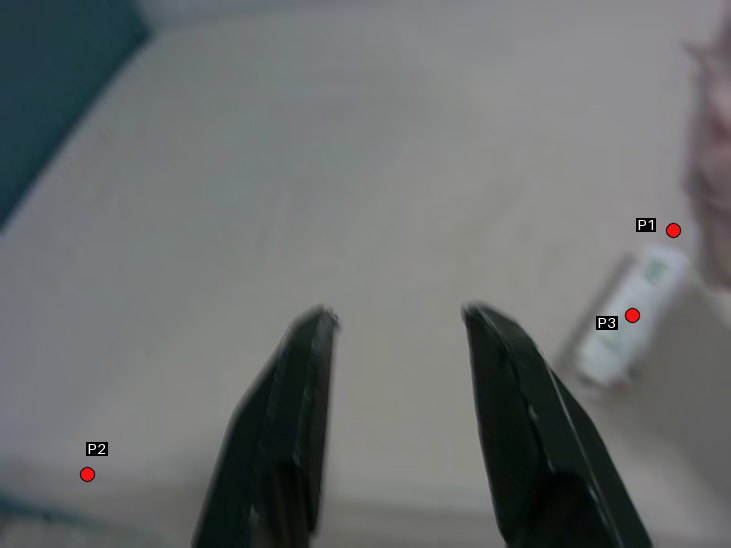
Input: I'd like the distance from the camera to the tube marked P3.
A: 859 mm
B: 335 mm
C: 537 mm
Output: B: 335 mm
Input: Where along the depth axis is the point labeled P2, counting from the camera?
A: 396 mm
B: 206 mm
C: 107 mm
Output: A: 396 mm
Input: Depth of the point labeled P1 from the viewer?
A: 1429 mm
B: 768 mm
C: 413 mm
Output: C: 413 mm
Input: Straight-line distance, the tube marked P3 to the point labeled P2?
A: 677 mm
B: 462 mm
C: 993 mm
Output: B: 462 mm
